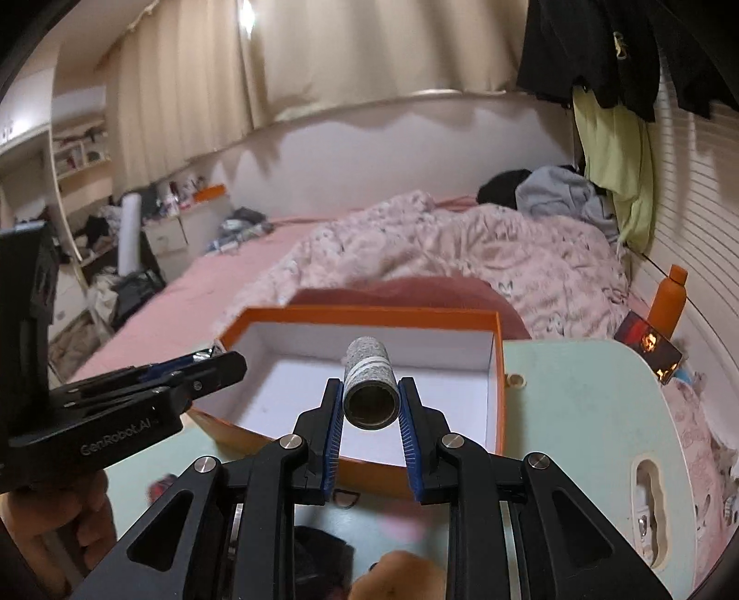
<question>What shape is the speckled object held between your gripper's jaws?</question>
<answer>Cylindrical</answer>
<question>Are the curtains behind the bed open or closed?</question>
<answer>Closed</answer>
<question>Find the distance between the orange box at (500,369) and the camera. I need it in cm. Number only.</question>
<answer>16</answer>
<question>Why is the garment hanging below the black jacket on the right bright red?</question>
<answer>The garment hanging there is not red; it is yellow-green.</answer>
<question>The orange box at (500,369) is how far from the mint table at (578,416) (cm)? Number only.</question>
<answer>11</answer>
